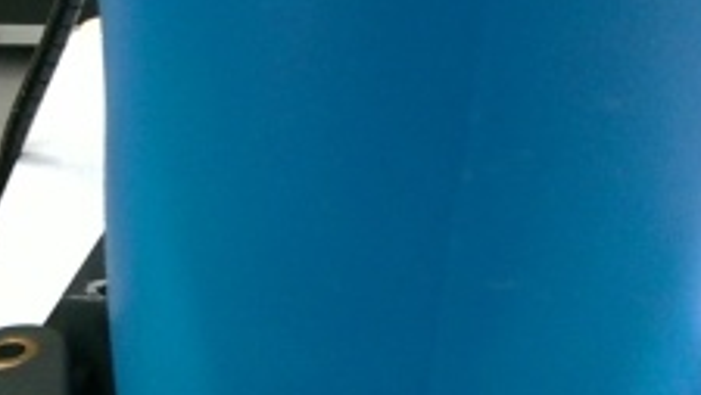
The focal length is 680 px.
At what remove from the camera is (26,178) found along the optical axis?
1.061 ft

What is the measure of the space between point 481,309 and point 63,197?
301 mm

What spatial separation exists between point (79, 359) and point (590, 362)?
57 millimetres

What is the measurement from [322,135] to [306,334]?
0.64 inches

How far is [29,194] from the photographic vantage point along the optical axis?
1.025ft

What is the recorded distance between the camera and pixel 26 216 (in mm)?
299

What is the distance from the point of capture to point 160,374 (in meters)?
0.061

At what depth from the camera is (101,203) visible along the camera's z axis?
31.1cm

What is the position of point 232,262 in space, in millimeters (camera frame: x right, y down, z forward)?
(-9, 5, 51)

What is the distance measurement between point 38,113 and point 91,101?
0.032 meters

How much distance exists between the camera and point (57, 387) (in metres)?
0.068

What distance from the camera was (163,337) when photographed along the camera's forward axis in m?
0.058

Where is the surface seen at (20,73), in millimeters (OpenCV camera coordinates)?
(-986, -372, 1939)

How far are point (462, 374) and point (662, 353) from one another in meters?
0.018

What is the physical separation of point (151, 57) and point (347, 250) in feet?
0.066

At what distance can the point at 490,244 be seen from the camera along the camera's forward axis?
0.157ft

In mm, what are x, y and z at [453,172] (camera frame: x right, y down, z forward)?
(7, -2, 45)

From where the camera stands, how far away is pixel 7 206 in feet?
0.997
